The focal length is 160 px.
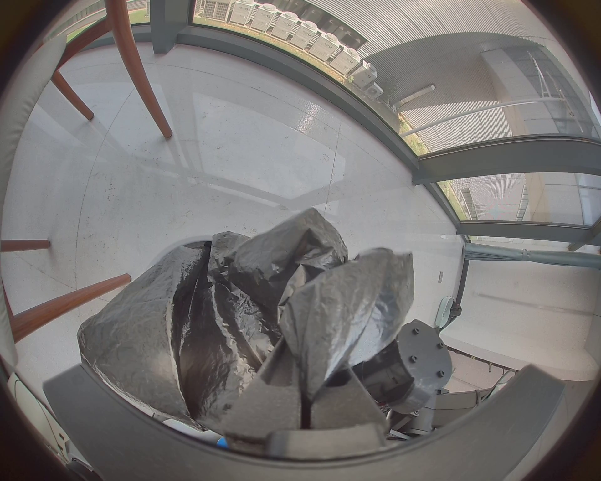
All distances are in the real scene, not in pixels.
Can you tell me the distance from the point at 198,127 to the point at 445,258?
7.080ft

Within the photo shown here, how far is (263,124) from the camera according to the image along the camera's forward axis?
48.9 cm

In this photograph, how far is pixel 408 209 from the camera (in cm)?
91.1

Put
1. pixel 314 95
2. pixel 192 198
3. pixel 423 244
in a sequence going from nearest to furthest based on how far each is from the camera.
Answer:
pixel 192 198, pixel 314 95, pixel 423 244

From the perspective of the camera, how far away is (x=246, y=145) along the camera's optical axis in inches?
18.46

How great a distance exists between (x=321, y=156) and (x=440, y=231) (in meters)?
1.364

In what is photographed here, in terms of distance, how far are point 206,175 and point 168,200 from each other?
0.129 m

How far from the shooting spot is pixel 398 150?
0.768 metres

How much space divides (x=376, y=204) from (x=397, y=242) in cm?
29.0

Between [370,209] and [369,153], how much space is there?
0.953 ft

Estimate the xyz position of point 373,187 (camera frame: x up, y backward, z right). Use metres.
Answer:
(0.268, -0.754, 0.370)

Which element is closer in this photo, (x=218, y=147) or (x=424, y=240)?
(x=218, y=147)

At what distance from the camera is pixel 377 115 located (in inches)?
25.43

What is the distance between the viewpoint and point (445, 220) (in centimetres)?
127.3

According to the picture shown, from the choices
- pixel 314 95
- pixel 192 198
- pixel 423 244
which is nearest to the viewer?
pixel 192 198

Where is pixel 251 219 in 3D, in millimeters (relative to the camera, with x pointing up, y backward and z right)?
(67, -497, -150)

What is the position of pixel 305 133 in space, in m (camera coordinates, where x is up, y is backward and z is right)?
(0.420, -0.571, 0.024)

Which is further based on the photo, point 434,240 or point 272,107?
point 434,240

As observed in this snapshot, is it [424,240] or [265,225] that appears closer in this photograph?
[265,225]

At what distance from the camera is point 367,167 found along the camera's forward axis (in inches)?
28.72

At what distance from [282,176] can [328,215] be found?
0.771ft

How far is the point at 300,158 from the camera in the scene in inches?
22.36

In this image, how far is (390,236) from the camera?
2.748ft
